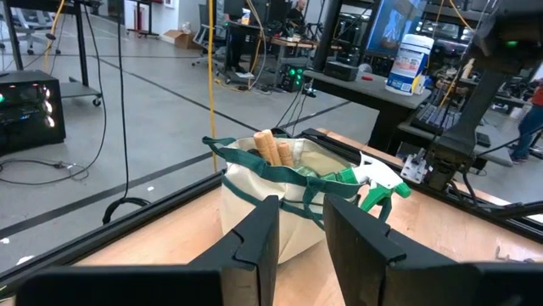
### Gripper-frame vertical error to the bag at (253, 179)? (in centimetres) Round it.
down 9

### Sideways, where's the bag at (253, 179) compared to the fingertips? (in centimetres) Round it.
left 4

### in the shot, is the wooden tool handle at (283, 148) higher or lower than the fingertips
higher

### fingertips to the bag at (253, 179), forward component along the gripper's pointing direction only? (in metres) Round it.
0.21

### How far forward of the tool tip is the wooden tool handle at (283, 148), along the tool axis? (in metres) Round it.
0.31

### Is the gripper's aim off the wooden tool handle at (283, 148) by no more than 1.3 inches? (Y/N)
N

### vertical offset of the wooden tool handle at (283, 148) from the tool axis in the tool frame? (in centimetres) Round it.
down 8

